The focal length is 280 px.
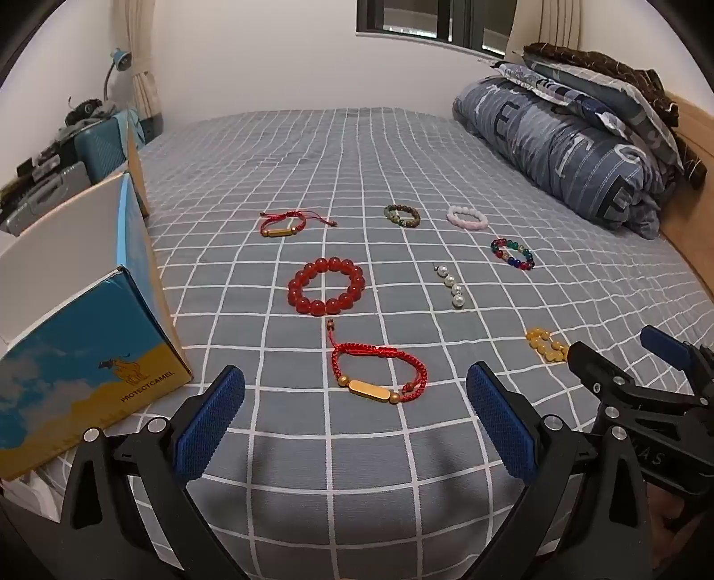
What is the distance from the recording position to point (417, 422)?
166mm

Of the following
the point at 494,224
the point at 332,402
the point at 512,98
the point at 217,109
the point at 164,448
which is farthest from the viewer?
the point at 217,109

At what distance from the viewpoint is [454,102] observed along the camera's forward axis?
0.969 metres

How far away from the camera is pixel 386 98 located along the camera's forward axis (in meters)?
0.984

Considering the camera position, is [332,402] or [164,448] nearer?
[164,448]

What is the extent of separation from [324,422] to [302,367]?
0.157 feet

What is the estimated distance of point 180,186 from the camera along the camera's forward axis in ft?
1.682

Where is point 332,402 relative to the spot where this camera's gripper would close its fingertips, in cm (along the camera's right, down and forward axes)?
(-1.5, 4.0, 4.6)

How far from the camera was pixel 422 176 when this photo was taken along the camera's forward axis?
1.860ft

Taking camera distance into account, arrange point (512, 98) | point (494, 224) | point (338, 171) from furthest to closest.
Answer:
point (512, 98), point (338, 171), point (494, 224)

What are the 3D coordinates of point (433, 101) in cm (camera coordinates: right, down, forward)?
(35.9, -87.1, 98.5)

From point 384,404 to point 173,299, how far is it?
0.233 metres

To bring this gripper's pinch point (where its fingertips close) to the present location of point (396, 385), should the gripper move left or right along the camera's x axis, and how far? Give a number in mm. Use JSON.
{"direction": "right", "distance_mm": 30}

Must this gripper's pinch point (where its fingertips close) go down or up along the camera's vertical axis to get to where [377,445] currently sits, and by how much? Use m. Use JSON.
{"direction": "down", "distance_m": 0.061}

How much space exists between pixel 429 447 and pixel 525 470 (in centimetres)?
10.9

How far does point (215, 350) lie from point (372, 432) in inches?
5.57

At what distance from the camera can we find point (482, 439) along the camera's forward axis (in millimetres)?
152

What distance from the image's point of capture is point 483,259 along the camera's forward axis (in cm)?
31.5

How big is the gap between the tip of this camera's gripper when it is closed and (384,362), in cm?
8.0

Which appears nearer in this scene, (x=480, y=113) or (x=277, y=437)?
(x=277, y=437)

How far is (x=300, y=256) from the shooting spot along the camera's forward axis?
0.977 feet

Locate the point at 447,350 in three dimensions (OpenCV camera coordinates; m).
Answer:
(0.078, 0.048, 0.217)

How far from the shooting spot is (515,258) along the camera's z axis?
32.4 centimetres

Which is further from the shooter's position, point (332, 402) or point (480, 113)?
point (480, 113)

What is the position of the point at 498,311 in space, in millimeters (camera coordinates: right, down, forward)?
(146, 19, 252)

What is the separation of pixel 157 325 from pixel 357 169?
1.783 feet

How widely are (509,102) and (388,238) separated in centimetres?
81.2
